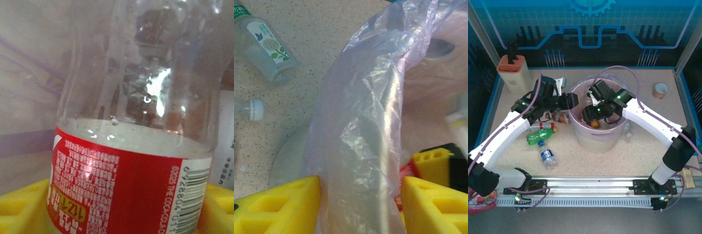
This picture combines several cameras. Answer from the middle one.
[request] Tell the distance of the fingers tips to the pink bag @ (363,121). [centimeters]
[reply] 4.3
